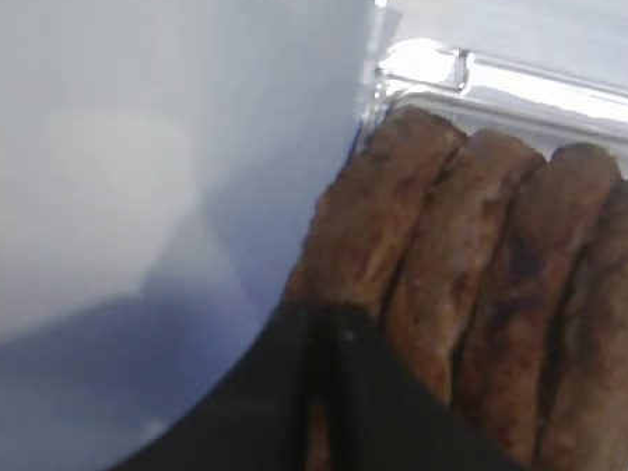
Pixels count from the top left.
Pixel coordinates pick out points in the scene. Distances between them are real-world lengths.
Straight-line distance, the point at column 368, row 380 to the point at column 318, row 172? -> 11.0 cm
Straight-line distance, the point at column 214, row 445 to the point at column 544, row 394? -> 10.1 cm
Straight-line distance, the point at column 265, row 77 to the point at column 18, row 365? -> 10.2 cm
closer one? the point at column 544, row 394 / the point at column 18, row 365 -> the point at column 544, row 394
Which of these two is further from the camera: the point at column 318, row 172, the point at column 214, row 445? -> the point at column 318, row 172
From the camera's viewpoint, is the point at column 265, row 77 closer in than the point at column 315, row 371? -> no
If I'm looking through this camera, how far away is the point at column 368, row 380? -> 9.0 cm
